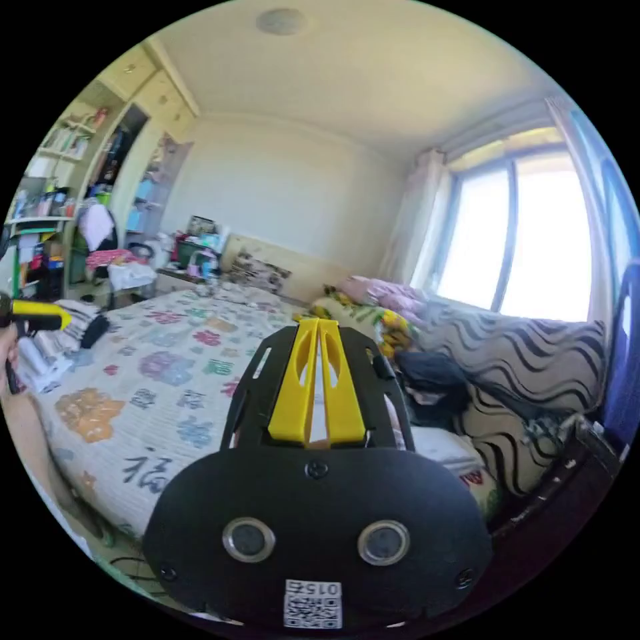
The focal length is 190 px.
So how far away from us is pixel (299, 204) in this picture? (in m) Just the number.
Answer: 2.00
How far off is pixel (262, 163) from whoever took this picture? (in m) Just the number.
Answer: 1.78
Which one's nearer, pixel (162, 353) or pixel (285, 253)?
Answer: pixel (162, 353)
